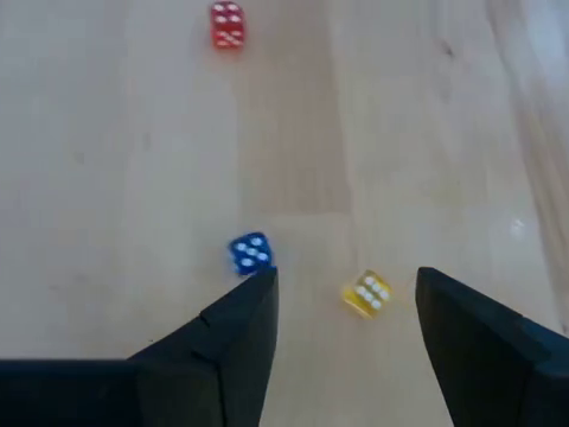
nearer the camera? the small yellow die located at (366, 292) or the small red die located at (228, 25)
The small yellow die.

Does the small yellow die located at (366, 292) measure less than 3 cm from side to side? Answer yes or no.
Yes.

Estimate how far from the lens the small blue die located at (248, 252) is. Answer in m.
About 0.144 m.

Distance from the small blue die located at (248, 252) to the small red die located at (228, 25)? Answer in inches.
About 4.4 in.

